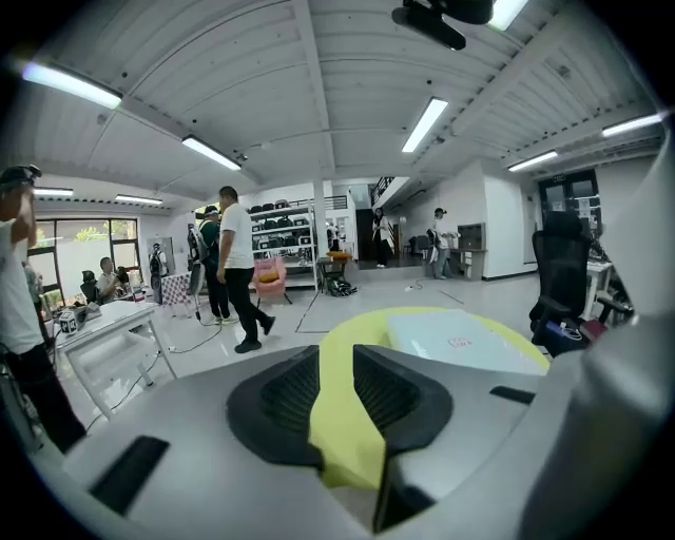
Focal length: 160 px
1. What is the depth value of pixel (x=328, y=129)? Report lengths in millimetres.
Its depth is about 1820 millimetres.
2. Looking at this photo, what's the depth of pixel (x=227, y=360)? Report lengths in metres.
It's roughly 1.256 metres from the lens.
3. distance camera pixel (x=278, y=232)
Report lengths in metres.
Close to 3.496 metres.
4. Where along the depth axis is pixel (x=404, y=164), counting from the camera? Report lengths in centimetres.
I'd estimate 325.1 centimetres.
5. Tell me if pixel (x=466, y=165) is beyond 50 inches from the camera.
yes
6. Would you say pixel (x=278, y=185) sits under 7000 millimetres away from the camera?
yes
